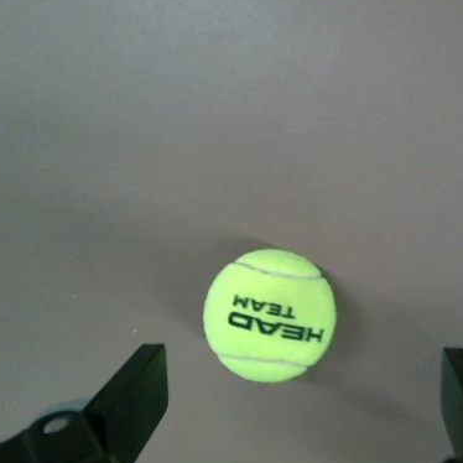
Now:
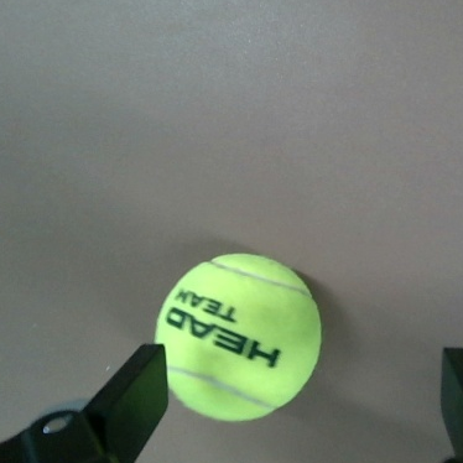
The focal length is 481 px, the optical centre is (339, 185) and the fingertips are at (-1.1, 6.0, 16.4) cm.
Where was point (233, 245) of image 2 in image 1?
[255, 241]
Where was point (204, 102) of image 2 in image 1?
[218, 113]
